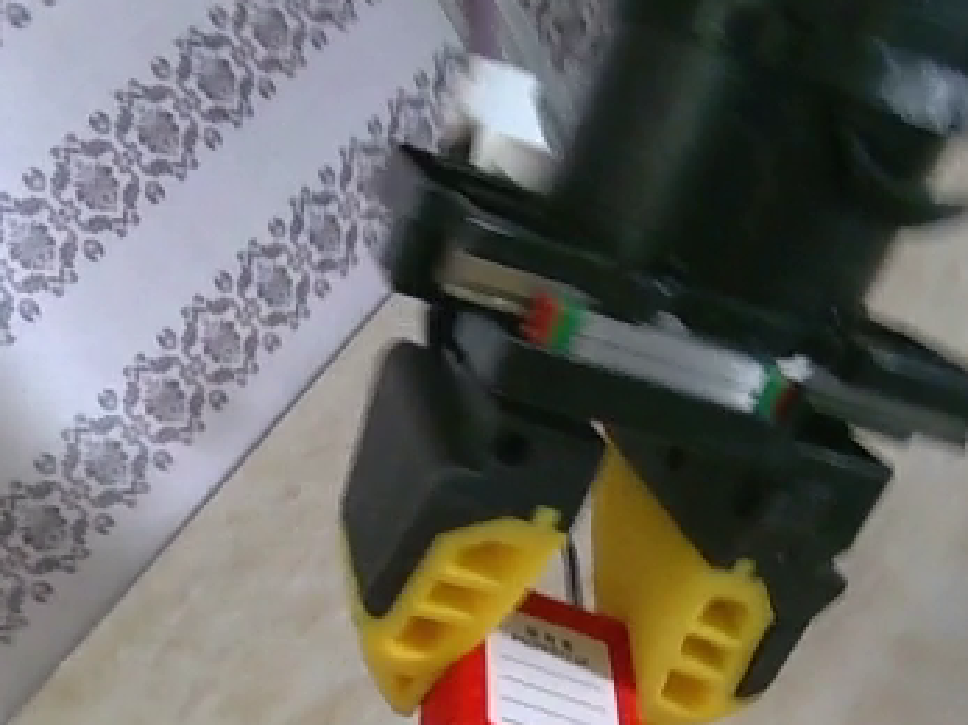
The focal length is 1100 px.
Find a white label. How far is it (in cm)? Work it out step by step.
Location: (553, 692)
Edges: (486, 662), (617, 707)
Apparent span = √((617 − 486)² + (707 − 662)²) = 139 px
Physical span ≈ 2.7 cm
Distance = focal length × physical span ÷ apparent span = 1100 × 2.7 ÷ 139 = 21.4 cm
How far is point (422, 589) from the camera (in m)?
0.19
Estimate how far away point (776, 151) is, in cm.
15.4
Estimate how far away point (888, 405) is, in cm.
16.9
